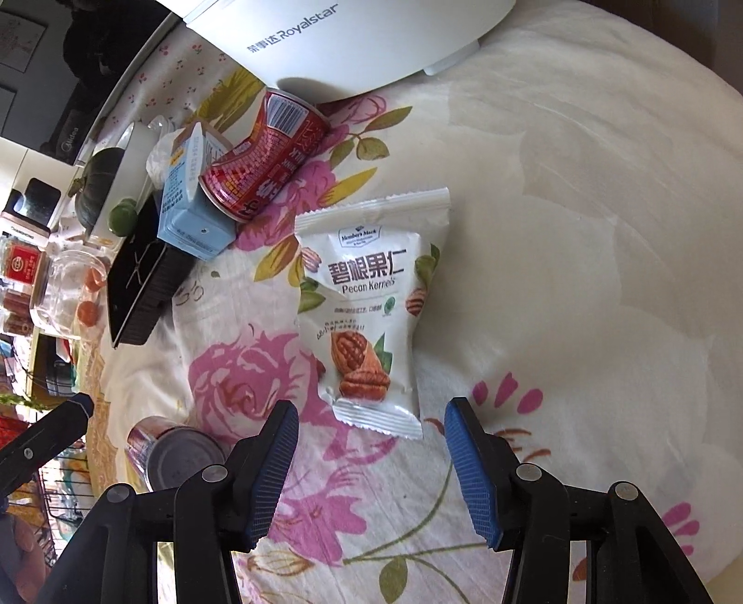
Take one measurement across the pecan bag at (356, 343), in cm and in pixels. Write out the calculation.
Physical size: about 9.3 cm
Opposite edges: (347, 422), (374, 200)
Size in the image = sqrt((374 - 347)^2 + (422 - 200)^2) = 224 px
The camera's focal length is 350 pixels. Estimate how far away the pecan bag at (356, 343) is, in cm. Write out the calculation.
Depth = focal length * physical size / size in the image = 350 * 9.3 / 224 = 14.5 cm
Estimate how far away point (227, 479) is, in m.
0.06
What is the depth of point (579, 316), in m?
0.11
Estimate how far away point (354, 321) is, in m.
0.15
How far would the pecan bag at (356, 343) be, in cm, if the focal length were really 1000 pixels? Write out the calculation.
Depth = focal length * physical size / size in the image = 1000 * 9.3 / 224 = 41.5 cm
